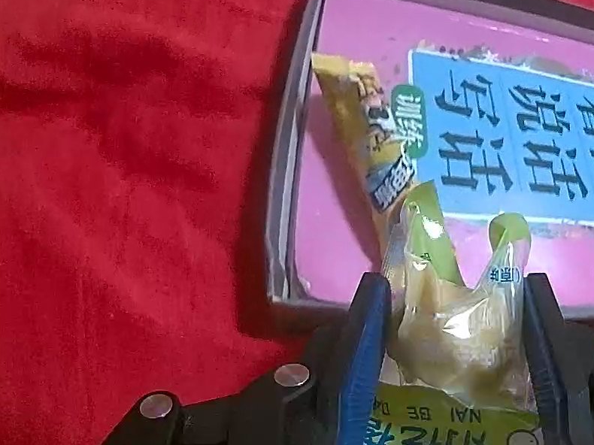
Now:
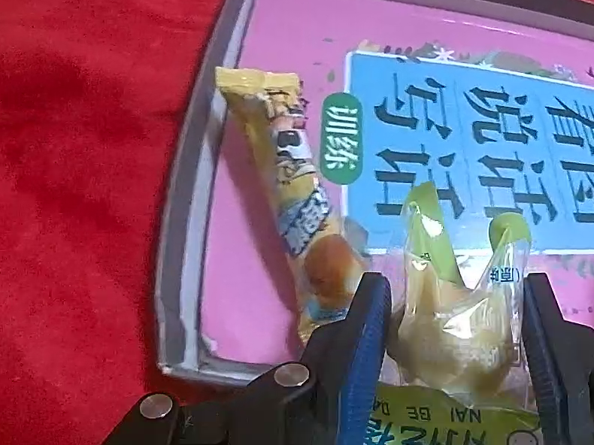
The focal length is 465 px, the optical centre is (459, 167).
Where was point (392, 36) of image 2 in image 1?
[445, 38]
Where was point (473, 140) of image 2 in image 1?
[518, 128]
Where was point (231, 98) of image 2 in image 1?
[324, 78]
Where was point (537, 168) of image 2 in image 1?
[571, 154]
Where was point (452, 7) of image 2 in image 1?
[494, 16]
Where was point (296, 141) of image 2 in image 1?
[385, 115]
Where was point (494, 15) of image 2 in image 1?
[530, 24]
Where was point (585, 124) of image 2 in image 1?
out of view
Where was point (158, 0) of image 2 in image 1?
out of view
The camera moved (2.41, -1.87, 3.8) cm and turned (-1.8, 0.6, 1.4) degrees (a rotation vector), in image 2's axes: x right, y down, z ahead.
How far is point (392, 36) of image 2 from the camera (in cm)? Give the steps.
In image 1: (445, 38)
Lens distortion: small
With the camera's turn undone = (445, 38) rotated by (1.8, -0.6, -1.4) degrees = (437, 23)
Disparity in x = 437 - 392 = 45 px
Pixels from centre = 437 - 459 = -22 px
Depth = (focal length * move right - pixels from centre * move ahead) / disparity = (465 * 2.41 - (-22) * 3.8) / 45 = (1120.65 - (-83.6)) / 45 = 1204.25 / 45 = 26.8 cm
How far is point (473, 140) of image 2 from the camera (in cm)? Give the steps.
In image 1: (518, 128)
Lens distortion: small
With the camera's turn undone = (518, 128) rotated by (1.8, -0.6, -1.4) degrees = (512, 112)
Disparity in x = 512 - 473 = 39 px
Pixels from centre = 512 - 459 = 53 px
Depth = (focal length * move right - pixels from centre * move ahead) / disparity = (465 * 2.41 - 53 * 3.8) / 39 = (1120.65 - 201.4) / 39 = 919.25 / 39 = 23.6 cm
